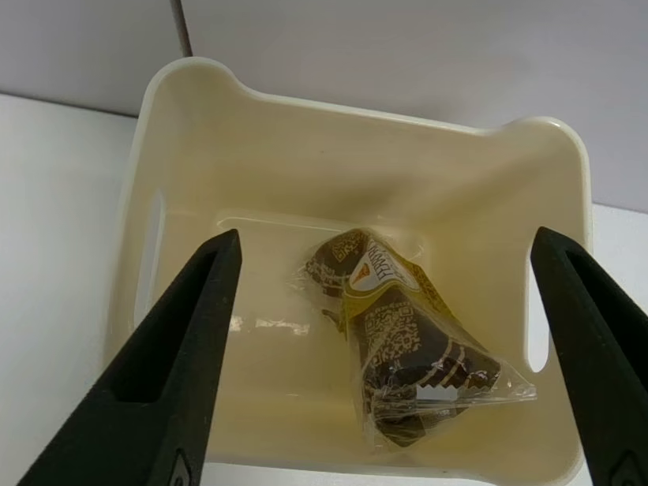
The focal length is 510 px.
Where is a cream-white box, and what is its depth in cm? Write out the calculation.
Pixel: (353, 117)
Endpoints: (336, 472), (378, 112)
Size in pixels = √((378 − 336)² + (472 − 112)²) = 362 px
Physical size ≈ 10.5 cm
Depth = focal length × physical size ÷ size in pixels = 510 × 10.5 ÷ 362 = 14.8 cm
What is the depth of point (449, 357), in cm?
14.9
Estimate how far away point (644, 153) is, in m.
0.225
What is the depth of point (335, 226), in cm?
25.1
